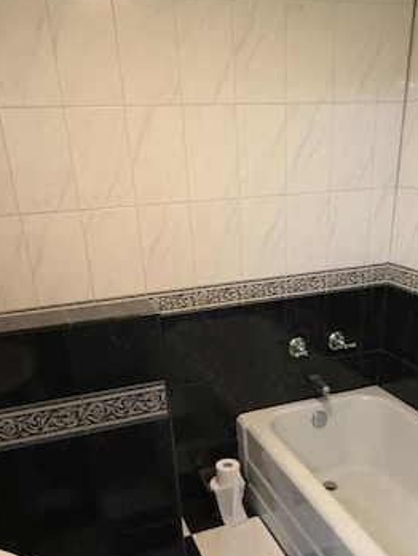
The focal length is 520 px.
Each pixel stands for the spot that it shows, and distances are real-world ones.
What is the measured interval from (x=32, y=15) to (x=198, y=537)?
1.83 metres

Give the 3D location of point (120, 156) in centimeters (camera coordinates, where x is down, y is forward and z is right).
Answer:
(-36, 193, -28)

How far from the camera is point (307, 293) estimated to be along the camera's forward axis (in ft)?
7.29

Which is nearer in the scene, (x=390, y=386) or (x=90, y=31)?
(x=90, y=31)

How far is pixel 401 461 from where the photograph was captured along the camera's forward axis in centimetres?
210

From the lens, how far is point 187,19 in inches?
76.8

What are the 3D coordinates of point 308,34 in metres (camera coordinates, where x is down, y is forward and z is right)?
(-0.79, 2.07, 0.36)

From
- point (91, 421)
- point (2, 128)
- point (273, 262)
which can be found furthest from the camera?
point (273, 262)

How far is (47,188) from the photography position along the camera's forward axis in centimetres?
187

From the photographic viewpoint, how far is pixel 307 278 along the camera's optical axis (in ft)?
7.27

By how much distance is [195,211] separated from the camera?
2040 mm

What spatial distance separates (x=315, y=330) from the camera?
2260 millimetres

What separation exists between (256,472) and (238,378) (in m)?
0.41

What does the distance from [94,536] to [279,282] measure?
129cm

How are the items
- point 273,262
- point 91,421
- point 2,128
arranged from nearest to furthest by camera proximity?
1. point 91,421
2. point 2,128
3. point 273,262

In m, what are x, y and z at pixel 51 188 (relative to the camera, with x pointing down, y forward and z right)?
(-0.25, 1.88, -0.50)

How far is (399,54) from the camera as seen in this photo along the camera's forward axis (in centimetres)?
219

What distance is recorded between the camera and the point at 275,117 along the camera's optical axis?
2078 mm

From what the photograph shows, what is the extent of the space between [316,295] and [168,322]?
0.65 meters

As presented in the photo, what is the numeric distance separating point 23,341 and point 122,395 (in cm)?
24

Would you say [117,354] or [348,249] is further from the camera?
[348,249]

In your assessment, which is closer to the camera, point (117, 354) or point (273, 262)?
point (117, 354)

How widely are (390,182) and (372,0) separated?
1.99 feet
